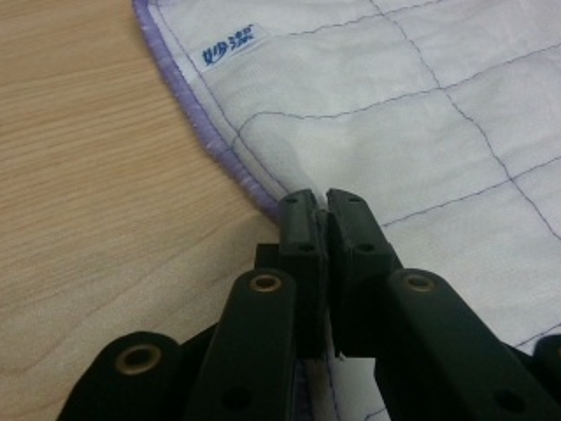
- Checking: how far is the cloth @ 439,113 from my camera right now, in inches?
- 5.5 in
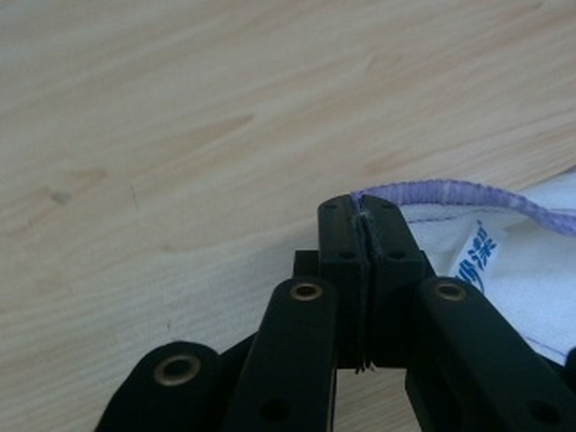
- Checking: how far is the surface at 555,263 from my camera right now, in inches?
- 5.4 in
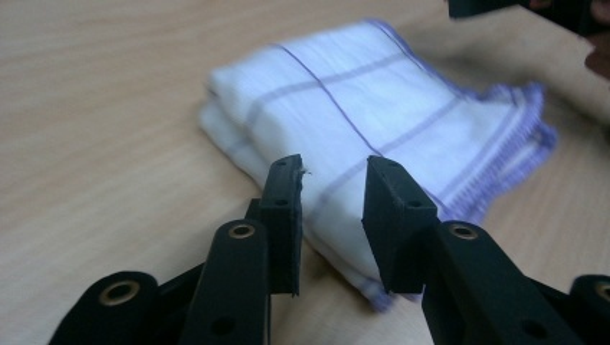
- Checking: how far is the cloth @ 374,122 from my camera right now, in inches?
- 6.1 in
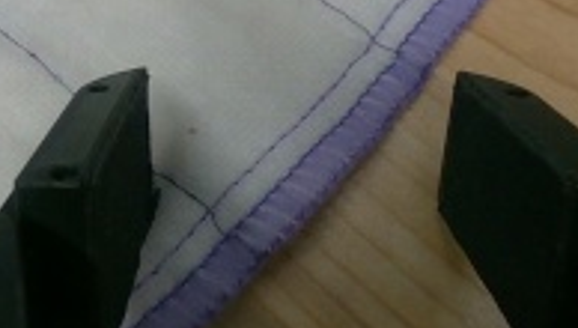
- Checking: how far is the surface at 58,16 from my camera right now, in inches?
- 4.9 in
